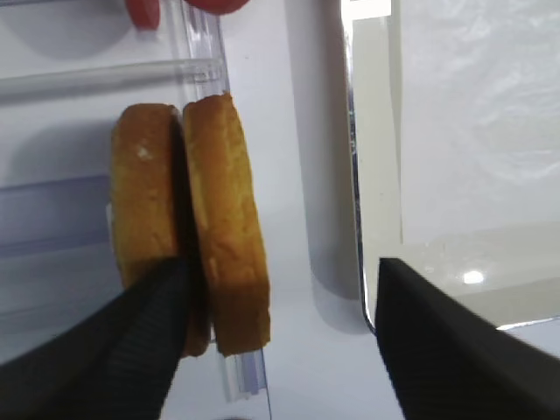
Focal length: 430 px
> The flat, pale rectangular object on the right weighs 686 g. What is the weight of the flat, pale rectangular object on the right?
686 g
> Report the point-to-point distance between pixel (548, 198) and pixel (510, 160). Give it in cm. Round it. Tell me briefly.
The distance from pixel (548, 198) to pixel (510, 160) is 4 centimetres.
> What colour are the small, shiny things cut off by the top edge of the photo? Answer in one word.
Red
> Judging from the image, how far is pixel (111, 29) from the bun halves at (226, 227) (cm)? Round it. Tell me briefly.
The segment joining pixel (111, 29) and the bun halves at (226, 227) has a length of 13 centimetres.
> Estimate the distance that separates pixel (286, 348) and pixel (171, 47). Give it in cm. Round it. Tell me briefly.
The Euclidean distance from pixel (286, 348) to pixel (171, 47) measures 18 centimetres.
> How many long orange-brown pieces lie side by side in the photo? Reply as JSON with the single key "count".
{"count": 2}
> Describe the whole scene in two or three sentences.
Two long orange-brown pieces lie side by side on a pale surface, with clear strips around them and something red at the top edge. A flat, pale rectangular object with rounded corners is on the right. Two blurry dark gripper fingers reach in from the bottom.
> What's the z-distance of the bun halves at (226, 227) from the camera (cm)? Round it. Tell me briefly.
The distance from the camera to the bun halves at (226, 227) is 12 centimetres.
